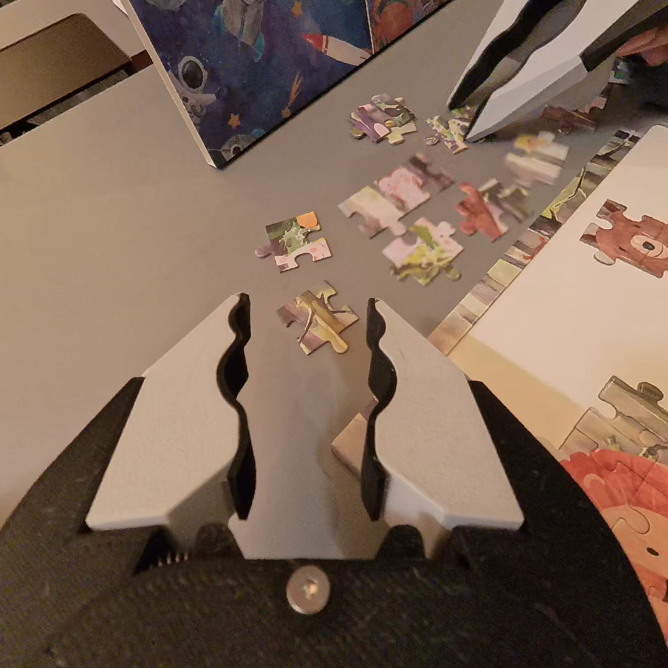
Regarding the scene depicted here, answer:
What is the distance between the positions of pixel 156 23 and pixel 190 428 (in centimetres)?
21.1

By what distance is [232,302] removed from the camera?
0.125 metres

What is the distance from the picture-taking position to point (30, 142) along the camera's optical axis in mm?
257

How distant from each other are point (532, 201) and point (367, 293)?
0.115 metres

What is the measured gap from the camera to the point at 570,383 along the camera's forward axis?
181 mm

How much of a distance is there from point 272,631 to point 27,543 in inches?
1.69

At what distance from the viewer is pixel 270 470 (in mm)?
168

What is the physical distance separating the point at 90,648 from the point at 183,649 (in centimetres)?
1.1

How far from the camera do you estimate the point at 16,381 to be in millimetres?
187

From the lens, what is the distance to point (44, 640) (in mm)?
46

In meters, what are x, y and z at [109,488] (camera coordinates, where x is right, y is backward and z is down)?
(-0.041, -0.065, 0.028)

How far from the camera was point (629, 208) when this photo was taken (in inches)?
8.65

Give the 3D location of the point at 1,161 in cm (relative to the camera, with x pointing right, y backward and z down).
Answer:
(-23.6, -25.0, -12.1)

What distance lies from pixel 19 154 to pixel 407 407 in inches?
12.89

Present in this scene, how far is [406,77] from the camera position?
10.65 inches

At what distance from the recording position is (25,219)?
230mm

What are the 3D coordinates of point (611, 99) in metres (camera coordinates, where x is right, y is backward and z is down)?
(0.181, -0.254, -0.153)
